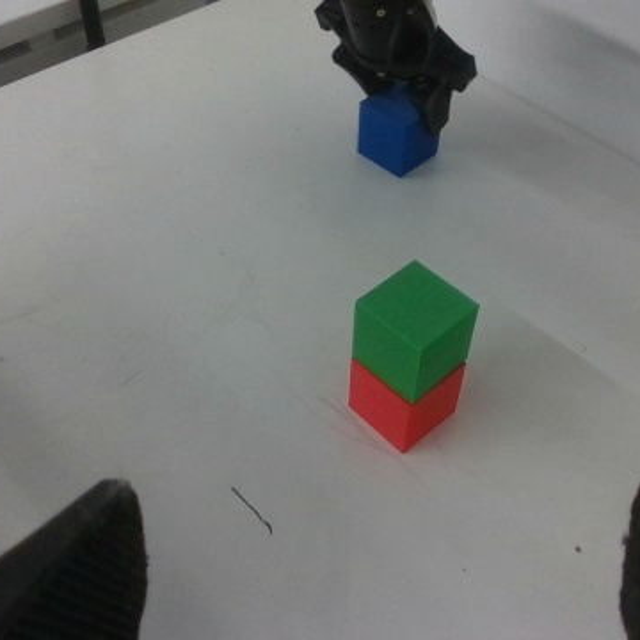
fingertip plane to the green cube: 12 inches.
